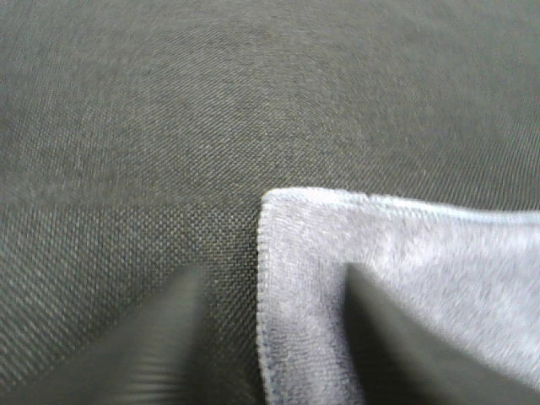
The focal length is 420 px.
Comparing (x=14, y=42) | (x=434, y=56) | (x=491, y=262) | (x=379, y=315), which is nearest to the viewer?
(x=379, y=315)

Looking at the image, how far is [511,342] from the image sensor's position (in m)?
0.159

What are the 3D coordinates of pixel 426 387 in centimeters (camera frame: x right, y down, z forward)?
(2.5, 3.2, 6.5)

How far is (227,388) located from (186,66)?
0.166 m

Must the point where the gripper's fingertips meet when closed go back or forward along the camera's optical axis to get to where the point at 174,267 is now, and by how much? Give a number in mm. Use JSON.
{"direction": "forward", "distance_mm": 31}

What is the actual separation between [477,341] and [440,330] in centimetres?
1.5

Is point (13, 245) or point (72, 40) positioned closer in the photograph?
point (13, 245)

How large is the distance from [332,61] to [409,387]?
221mm

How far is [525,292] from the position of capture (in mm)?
174

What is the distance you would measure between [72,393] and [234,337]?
0.086 meters

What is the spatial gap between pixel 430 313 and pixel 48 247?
0.467 ft

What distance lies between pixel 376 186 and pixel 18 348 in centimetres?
15.4

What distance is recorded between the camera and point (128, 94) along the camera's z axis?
20.6cm

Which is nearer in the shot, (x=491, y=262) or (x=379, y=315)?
(x=379, y=315)

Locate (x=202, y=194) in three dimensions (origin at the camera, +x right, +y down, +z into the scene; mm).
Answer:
(-28, 4, 177)

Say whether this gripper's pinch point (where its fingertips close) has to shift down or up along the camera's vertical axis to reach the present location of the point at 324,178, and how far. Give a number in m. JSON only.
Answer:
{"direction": "up", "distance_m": 0.034}

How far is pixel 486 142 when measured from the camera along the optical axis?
24.1 cm

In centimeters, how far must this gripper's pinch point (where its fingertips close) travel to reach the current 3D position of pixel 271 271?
3.2

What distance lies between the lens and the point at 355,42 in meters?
0.282

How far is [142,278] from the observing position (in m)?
0.147

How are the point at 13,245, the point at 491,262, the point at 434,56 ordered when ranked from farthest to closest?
the point at 434,56 → the point at 491,262 → the point at 13,245

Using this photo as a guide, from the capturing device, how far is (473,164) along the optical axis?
22.6 centimetres

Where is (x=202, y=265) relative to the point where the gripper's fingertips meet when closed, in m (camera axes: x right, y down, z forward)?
(-0.025, -0.001, 0.034)

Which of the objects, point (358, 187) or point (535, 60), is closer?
point (358, 187)

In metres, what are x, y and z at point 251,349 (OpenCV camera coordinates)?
(-0.006, 0.056, 0.141)

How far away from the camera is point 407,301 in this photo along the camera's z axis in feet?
0.527

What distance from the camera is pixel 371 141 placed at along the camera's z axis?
0.221 metres
